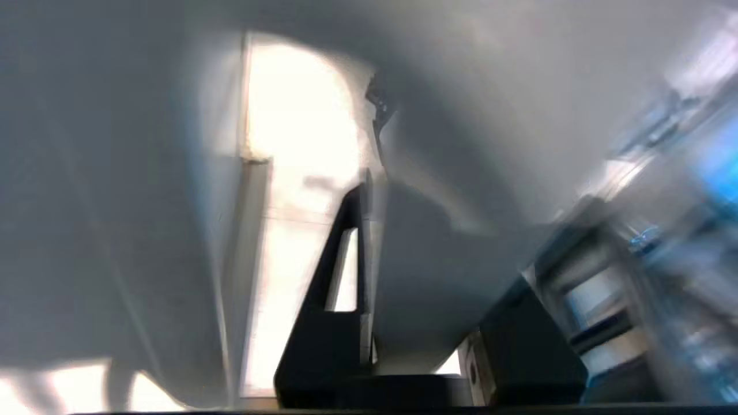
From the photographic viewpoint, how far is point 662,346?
376mm

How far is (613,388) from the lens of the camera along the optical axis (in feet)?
1.277

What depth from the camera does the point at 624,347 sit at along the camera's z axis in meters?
0.408

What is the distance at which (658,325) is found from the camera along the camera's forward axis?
1.318 ft

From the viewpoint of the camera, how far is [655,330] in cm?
39.5
